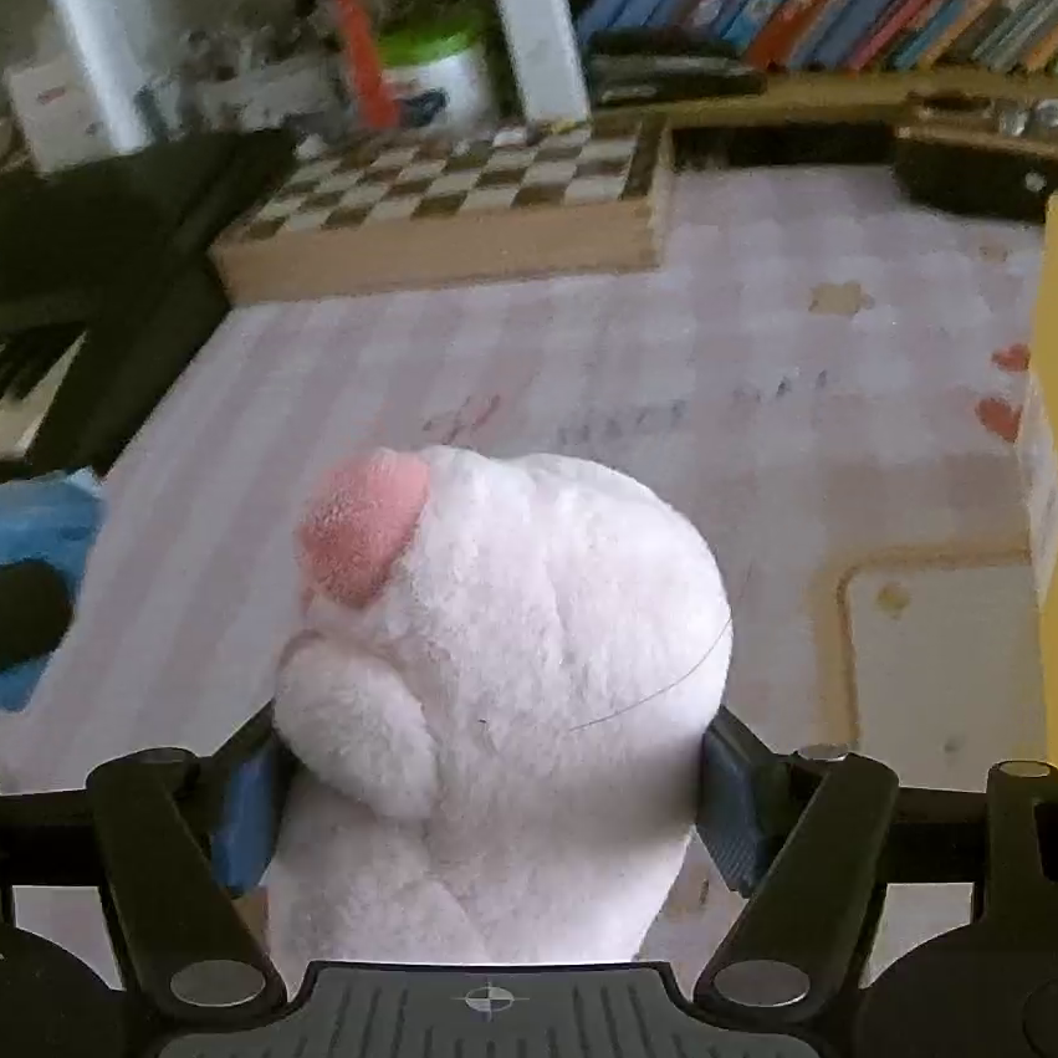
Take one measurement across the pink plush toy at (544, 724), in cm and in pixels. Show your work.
True span: about 5.3 cm
Endpoints: (276, 712), (702, 732)
Span in pixels = sqrt((702 - 276)^2 + (732 - 712)^2) = 426 px
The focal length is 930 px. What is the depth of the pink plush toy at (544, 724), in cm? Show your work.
Depth = focal length * true span / span in pixels = 930 * 5.3 / 426 = 11.6 cm
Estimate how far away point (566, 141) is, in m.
0.576
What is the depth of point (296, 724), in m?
0.109
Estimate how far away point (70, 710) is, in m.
0.351
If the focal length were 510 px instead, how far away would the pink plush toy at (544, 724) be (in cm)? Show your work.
Depth = focal length * true span / span in pixels = 510 * 5.3 / 426 = 6.3 cm
